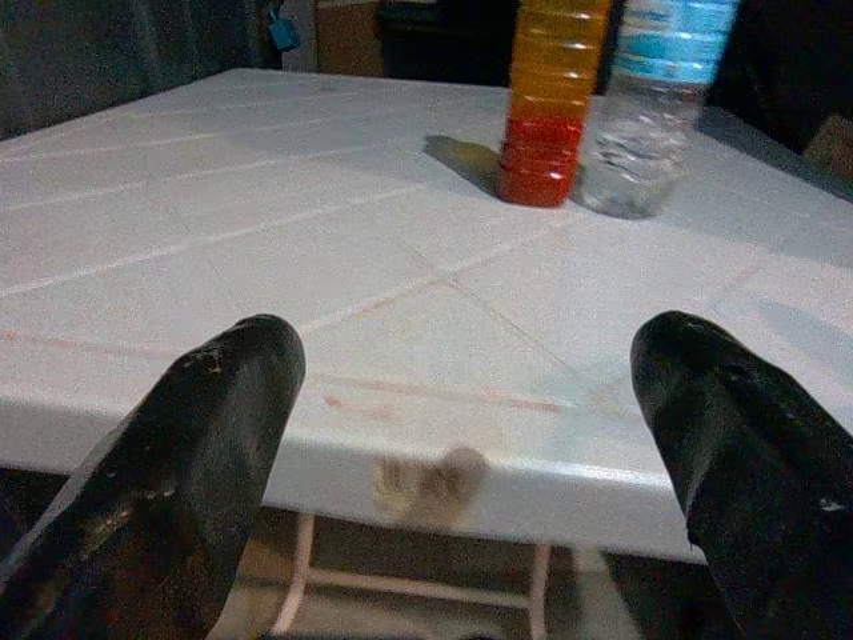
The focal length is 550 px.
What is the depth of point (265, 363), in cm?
8.6
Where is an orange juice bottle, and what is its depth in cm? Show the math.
Position in the image: (549, 100)
Edge pixels: (512, 91), (587, 106)
Span in pixels = sqrt((587 - 512)**2 + (106 - 91)**2) = 76 px
Real span ~ 4.9 cm
Depth = focal length * real span / span in pixels = 550 * 4.9 / 76 = 35.5 cm
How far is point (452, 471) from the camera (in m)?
0.179
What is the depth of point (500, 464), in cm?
17.7
